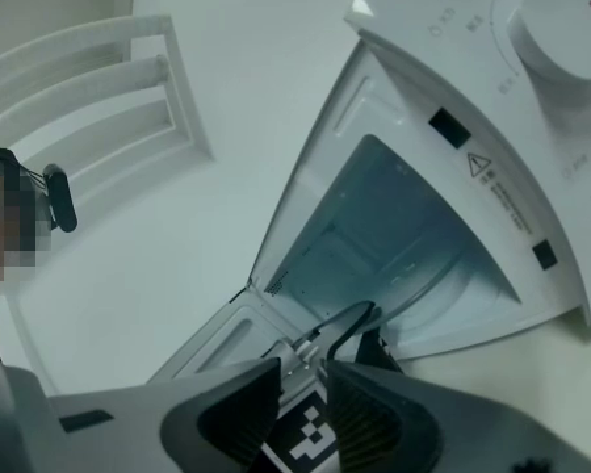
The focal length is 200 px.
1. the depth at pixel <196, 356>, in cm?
About 22.7 cm.
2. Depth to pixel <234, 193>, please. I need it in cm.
About 75.5 cm.
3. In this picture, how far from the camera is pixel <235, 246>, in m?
About 0.638 m.
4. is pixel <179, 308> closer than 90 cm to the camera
Yes.
